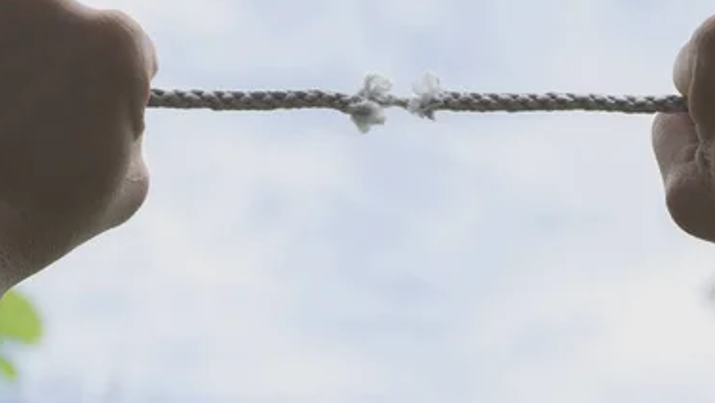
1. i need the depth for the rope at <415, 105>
627 millimeters
